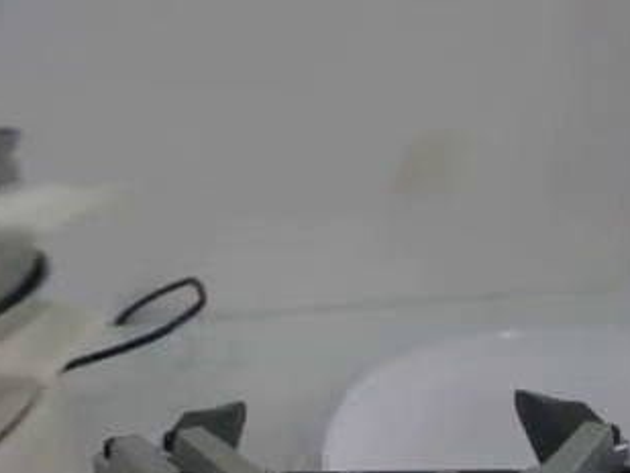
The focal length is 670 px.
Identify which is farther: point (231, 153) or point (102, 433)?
point (231, 153)

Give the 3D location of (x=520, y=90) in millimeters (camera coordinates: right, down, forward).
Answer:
(198, -139, 636)

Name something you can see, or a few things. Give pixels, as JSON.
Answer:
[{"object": "black cable", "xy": [168, 327]}]

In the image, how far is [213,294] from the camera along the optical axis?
68.2 cm

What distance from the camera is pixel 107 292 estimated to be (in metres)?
0.680

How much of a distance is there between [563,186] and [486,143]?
3.65 inches

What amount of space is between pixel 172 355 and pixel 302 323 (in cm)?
12.7

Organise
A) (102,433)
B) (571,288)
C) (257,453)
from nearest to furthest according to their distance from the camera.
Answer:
(257,453), (102,433), (571,288)

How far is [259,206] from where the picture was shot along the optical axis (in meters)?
0.660

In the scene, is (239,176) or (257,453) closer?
(257,453)

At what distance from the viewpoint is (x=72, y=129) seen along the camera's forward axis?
2.110 ft

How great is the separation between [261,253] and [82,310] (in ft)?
1.098

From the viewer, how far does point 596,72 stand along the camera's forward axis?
63.4cm

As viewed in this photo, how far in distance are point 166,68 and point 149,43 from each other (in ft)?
0.083

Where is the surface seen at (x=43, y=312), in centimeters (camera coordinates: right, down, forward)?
(-13.1, 3.7, 33.2)

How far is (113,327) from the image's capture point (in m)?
0.683

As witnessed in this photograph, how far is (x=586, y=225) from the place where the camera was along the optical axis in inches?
26.51

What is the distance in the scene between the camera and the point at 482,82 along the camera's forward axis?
0.633 metres
